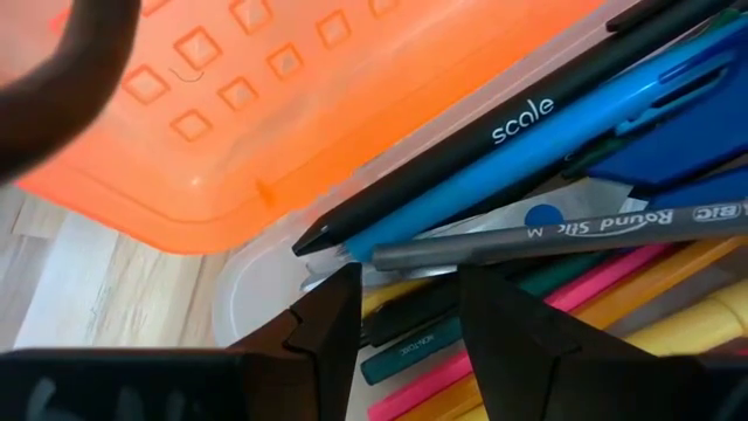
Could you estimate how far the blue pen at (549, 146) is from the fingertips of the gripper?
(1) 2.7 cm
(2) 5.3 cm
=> 2
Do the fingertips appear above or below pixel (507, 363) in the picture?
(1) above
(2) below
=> 1
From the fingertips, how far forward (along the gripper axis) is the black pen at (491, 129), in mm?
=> 12 mm.
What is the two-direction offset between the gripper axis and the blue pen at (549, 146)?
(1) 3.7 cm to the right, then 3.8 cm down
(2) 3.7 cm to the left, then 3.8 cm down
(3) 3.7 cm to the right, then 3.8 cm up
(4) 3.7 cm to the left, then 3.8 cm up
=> 3
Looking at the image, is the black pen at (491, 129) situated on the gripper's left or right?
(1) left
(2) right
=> 2
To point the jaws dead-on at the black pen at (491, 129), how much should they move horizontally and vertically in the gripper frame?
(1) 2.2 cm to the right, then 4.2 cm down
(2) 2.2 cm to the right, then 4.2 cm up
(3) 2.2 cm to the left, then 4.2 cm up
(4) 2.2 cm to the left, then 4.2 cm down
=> 2
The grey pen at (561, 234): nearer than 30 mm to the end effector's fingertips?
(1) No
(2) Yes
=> 1
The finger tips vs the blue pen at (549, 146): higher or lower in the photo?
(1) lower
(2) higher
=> 1
